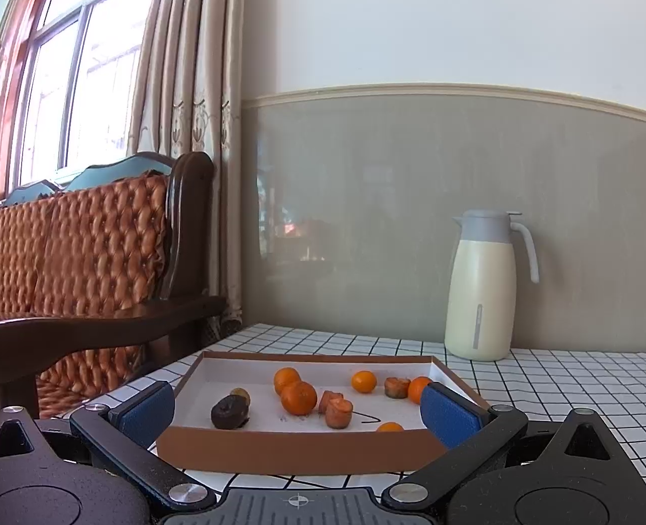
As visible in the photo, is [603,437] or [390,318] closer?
[603,437]

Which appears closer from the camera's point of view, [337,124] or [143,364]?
[143,364]

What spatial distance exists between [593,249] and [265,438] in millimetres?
781

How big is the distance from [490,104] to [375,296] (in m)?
0.52

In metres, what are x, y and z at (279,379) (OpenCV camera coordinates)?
(-0.053, 0.144, 0.448)

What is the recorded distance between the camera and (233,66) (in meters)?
0.84

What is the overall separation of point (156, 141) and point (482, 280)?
32.61 inches

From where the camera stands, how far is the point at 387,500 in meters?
0.06

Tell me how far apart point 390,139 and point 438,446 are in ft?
2.21

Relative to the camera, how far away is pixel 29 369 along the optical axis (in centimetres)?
34.9

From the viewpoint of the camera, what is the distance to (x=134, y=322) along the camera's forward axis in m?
0.55

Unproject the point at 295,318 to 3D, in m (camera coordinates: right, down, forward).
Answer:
(-0.066, 0.133, 0.887)

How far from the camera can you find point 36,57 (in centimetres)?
140.6

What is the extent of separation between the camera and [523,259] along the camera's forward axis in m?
0.73

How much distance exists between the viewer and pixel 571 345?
27.38 inches

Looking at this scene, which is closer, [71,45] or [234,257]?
[234,257]

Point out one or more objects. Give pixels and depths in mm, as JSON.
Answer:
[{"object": "wooden sofa", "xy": [63, 269], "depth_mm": 817}, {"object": "shallow box", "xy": [294, 452], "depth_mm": 293}, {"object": "dark fruit", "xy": [230, 412], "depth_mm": 365}]

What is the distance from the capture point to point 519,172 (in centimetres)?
72.5
